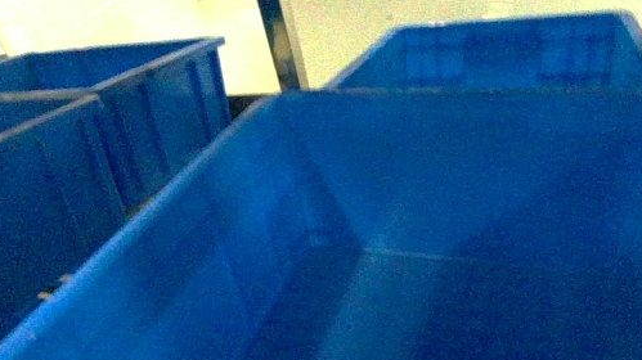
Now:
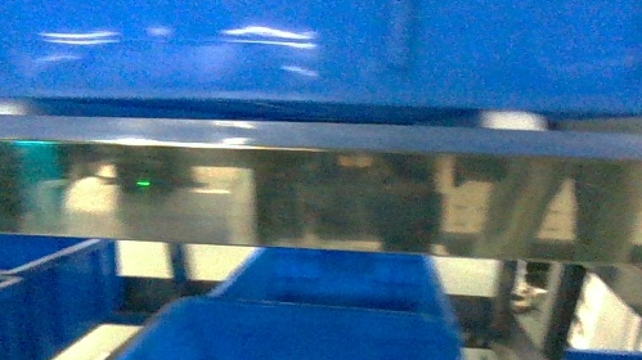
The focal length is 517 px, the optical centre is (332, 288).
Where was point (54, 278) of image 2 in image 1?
[145, 96]
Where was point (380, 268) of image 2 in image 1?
[550, 52]
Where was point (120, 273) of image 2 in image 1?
[226, 91]
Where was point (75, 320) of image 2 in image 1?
[179, 148]
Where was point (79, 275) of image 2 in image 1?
[175, 93]
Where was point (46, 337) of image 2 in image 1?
[148, 167]
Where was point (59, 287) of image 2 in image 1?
[153, 108]
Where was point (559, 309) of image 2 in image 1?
out of view
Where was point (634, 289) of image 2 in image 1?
out of view
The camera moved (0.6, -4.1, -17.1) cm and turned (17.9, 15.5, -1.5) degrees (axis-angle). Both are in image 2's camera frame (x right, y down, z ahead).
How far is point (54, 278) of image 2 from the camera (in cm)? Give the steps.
In image 1: (145, 96)
Lens distortion: small
With the camera's turn undone = (145, 96) rotated by (-17.9, -15.5, 1.5) degrees = (-11, 245)
Disparity in x = -11 - 54 = -65 px
Pixels from centre = -11 - 332 = -343 px
Depth = (focal length · move right - pixels from centre · move ahead) / disparity = (517 · 0.6 - (-343) · (-17.1)) / (-65) = (310.2 - 5865.3) / (-65) = -5555.1 / (-65) = 85.5 cm
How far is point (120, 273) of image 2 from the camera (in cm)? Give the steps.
In image 1: (226, 91)
Lens distortion: small
With the camera's turn undone = (226, 91) rotated by (-17.9, -15.5, 1.5) degrees = (84, 248)
Disparity in x = 84 - 120 = -36 px
Pixels from centre = 84 - 332 = -248 px
Depth = (focal length · move right - pixels from centre · move ahead) / disparity = (517 · 0.6 - (-248) · (-17.1)) / (-36) = (310.2 - 4240.8) / (-36) = -3930.6 / (-36) = 109.2 cm
